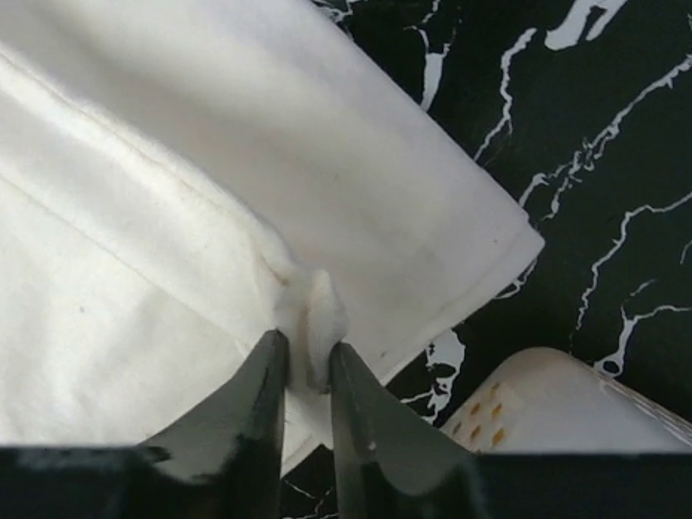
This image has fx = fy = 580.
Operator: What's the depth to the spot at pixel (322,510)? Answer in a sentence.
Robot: The distance from the camera to the spot at pixel (322,510) is 0.255 meters.
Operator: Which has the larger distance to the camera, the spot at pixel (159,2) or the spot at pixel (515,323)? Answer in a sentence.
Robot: Of the pair the spot at pixel (159,2) and the spot at pixel (515,323), the one farther out is the spot at pixel (515,323).
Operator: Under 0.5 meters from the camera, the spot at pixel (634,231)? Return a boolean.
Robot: True
